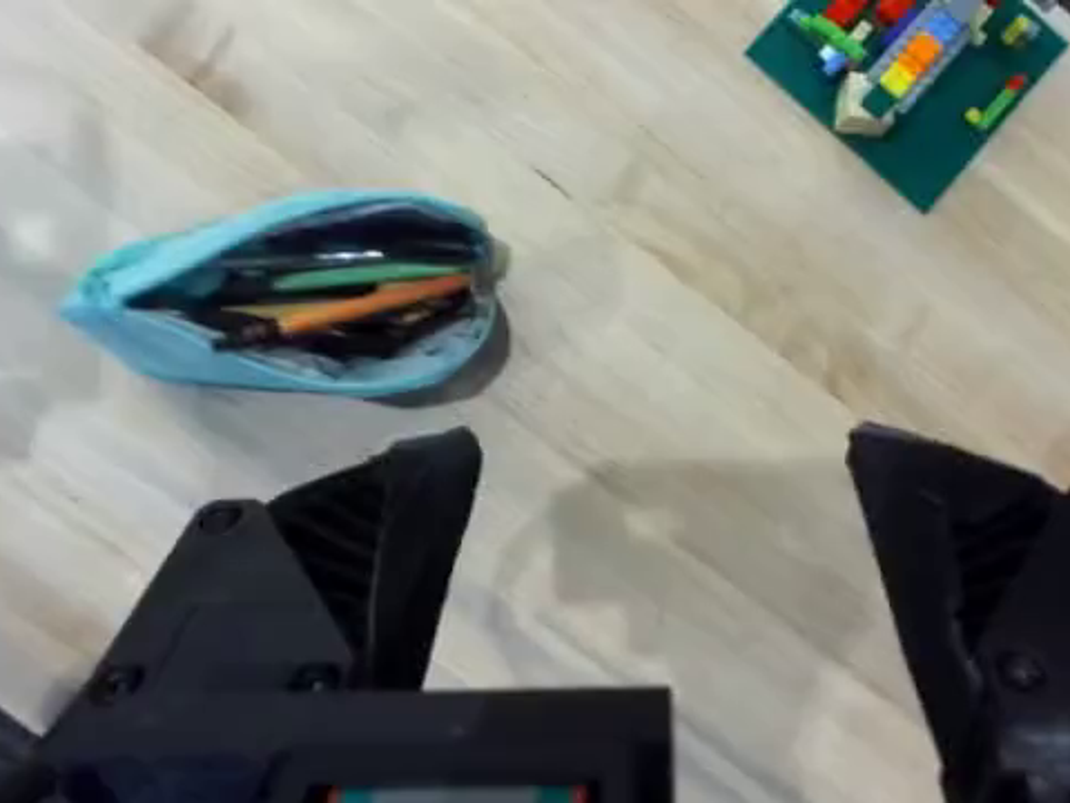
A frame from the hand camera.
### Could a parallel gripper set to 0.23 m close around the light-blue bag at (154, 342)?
Yes.

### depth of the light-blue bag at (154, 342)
~432 mm.

